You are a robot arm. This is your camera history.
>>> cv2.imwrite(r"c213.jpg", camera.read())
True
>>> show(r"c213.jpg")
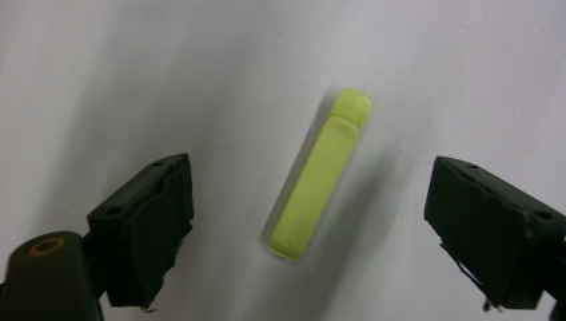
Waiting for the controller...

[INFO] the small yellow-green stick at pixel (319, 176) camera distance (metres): 0.108
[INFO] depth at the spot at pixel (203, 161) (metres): 0.118
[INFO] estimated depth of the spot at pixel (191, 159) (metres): 0.118
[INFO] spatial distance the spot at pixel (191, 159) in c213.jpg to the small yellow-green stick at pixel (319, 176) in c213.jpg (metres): 0.052
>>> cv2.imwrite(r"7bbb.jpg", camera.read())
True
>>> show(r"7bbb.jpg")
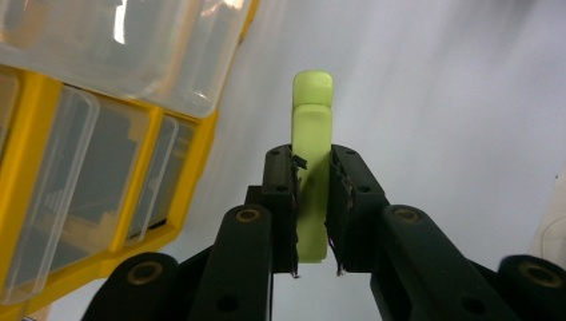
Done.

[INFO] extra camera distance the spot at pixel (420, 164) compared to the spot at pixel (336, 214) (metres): 0.234
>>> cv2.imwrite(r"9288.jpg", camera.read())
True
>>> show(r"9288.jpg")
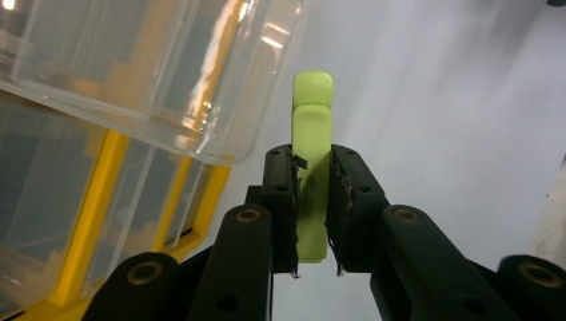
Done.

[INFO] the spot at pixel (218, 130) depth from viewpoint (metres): 0.309
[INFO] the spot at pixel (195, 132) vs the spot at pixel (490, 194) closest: spot at pixel (195, 132)
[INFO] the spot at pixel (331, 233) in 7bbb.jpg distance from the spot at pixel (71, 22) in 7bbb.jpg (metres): 0.168
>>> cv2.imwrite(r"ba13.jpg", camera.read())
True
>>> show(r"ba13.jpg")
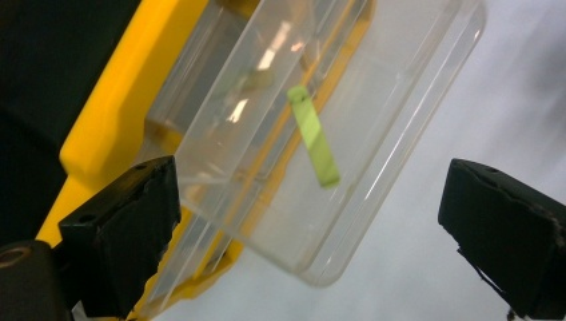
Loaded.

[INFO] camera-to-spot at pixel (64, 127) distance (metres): 0.102
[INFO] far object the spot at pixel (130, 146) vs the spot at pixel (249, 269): spot at pixel (249, 269)
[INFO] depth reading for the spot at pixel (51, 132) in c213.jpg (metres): 0.117
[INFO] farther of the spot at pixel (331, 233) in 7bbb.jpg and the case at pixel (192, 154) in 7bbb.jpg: case at pixel (192, 154) in 7bbb.jpg
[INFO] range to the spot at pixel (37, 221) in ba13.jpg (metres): 0.111
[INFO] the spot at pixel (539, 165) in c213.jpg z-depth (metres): 0.117
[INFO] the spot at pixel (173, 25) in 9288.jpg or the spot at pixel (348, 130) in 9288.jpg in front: spot at pixel (173, 25) in 9288.jpg
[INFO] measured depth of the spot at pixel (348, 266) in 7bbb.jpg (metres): 0.080
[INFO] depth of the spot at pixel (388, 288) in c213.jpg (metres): 0.120
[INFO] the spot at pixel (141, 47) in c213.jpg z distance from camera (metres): 0.116
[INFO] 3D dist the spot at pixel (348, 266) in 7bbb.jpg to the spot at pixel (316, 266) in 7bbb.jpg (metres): 0.270
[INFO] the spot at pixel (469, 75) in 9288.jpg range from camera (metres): 0.345
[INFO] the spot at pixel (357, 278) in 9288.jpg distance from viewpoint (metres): 0.359
